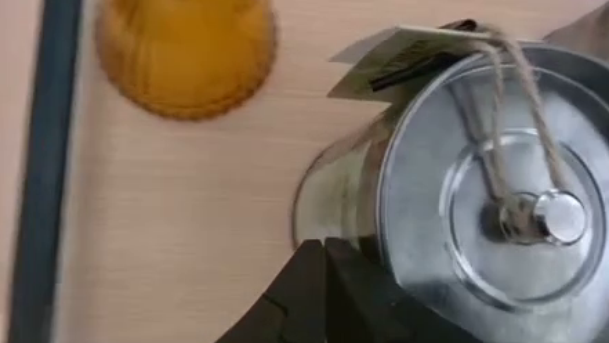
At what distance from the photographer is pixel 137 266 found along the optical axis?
0.16 m

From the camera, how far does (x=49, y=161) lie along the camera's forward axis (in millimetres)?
129

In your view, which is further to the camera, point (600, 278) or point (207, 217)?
point (207, 217)

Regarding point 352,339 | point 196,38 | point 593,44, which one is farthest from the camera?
point 593,44

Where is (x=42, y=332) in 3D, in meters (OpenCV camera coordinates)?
(-0.075, 0.046, 0.123)

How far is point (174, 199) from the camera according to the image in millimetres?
168

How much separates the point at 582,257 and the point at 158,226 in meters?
0.13

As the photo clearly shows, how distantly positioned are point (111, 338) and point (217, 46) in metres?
0.11

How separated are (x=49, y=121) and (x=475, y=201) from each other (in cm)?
12.1

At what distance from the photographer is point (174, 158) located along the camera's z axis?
17.0 cm

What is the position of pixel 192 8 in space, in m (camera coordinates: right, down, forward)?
(-0.034, -0.049, 0.135)

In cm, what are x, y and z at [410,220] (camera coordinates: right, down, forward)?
(2.3, 1.1, 9.9)

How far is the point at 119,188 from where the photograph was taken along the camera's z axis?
16.4 cm

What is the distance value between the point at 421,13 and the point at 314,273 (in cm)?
15.7

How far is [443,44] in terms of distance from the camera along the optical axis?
10.2 centimetres

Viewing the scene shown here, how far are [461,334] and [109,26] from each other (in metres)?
0.14

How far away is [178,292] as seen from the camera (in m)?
0.16

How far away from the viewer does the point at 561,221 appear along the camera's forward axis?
0.10 meters

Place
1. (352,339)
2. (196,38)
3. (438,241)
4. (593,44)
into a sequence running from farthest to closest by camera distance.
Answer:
(593,44) → (196,38) → (438,241) → (352,339)

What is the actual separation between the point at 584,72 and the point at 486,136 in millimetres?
31

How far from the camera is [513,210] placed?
101 millimetres

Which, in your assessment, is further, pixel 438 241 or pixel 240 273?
pixel 240 273

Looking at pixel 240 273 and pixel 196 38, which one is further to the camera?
pixel 240 273
